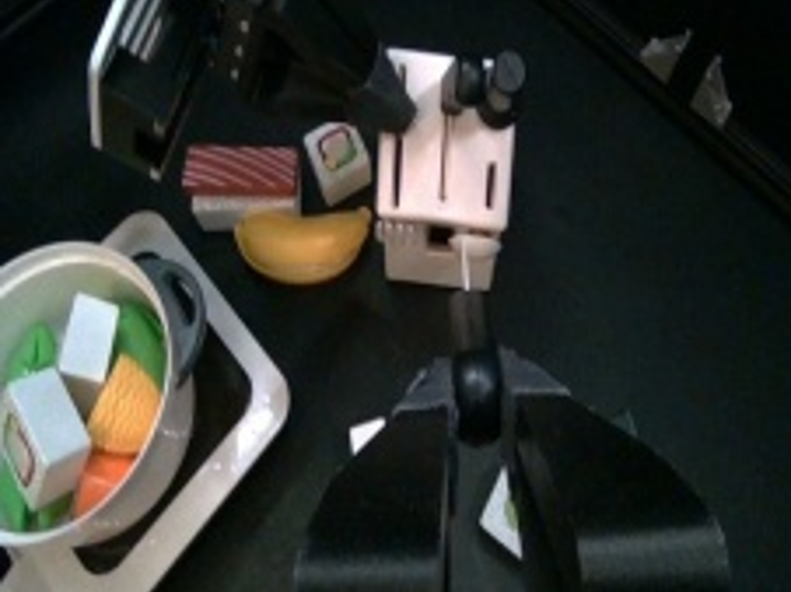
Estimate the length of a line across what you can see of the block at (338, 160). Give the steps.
True size ≈ 3.7 cm
Edges: (317, 169), (366, 151)
Size in the image = sqrt((366 - 317)^2 + (169 - 151)^2) = 52 px
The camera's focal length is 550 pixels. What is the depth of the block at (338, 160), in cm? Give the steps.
Depth = focal length * true size / size in the image = 550 * 3.7 / 52 = 39.1 cm
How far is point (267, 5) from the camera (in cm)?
22.0
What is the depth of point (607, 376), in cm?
37.3
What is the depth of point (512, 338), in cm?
38.1
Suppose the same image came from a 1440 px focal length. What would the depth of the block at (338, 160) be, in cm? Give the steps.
Depth = focal length * true size / size in the image = 1440 * 3.7 / 52 = 102.5 cm
